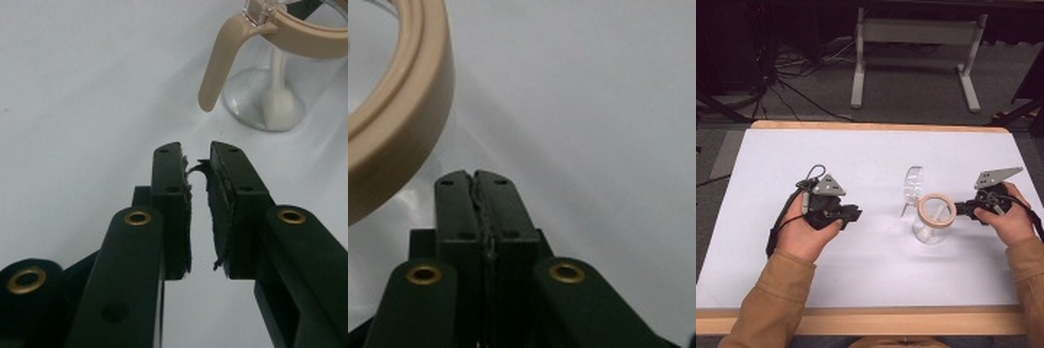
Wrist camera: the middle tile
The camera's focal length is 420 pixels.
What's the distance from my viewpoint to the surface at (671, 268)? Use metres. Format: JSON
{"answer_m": 0.157}
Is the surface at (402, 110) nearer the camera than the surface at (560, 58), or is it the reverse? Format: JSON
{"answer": "surface at (402, 110)"}
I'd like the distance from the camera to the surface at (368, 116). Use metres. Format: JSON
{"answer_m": 0.067}
